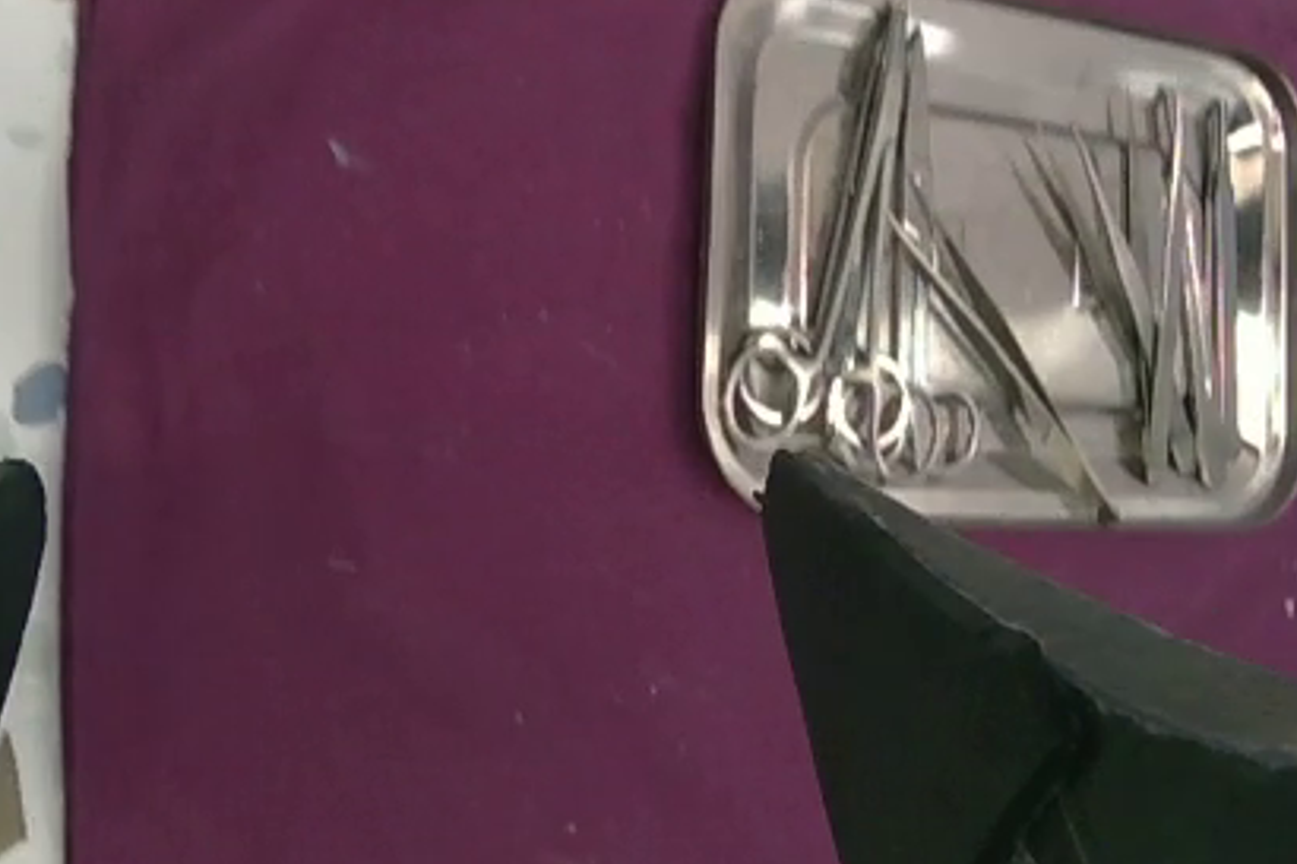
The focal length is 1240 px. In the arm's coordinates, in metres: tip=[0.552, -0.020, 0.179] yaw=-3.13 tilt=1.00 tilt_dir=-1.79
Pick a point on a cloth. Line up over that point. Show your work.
Cloth: at (434, 735)
Spot straight below the gripper: (201, 444)
Error right in the picture ≈ 0.060 m
Error up in the picture ≈ -0.073 m
Picture right, in the arm's axes = (cos(yaw), sin(yaw)) = (cos(-3.13), sin(-3.13)) = (-1.000, -0.012)
Picture up, in the arm's axes = (-sin(yaw), cos(yaw)) = (0.012, -1.000)
Move = error right · picture right + error up · picture up = 0.060 · (-1.000, -0.012) + (-0.073) · (0.012, -1.000) = (-0.061, 0.072) m
Goal = tip + move = (0.552, -0.020) + (-0.061, 0.072) = (0.491, 0.052) m
Length of the move = √((-0.061)² + 0.072²) = 0.094 m
Lined up already (within 0.02 m)? 0.094 ≥ 0.02, so no
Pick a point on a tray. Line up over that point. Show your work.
Tray: at (1017, 77)
Spot straight below the gripper: (201, 444)
Error right in the picture ≈ 0.259 m
Error up in the picture ≈ 0.119 m
Picture right, in the arm's axes = (cos(yaw), sin(yaw)) = (cos(-3.13), sin(-3.13)) = (-1.000, -0.012)
Picture up, in the arm's axes = (-sin(yaw), cos(yaw)) = (0.012, -1.000)
Move = error right · picture right + error up · picture up = 0.259 · (-1.000, -0.012) + 0.119 · (0.012, -1.000) = (-0.258, -0.122) m
Goal = tip + move = (0.552, -0.020) + (-0.258, -0.122) = (0.294, -0.142) m
Length of the move = √((-0.258)² + (-0.122)²) = 0.285 m
Lined up already (within 0.02 m)? 0.285 ≥ 0.02, so no
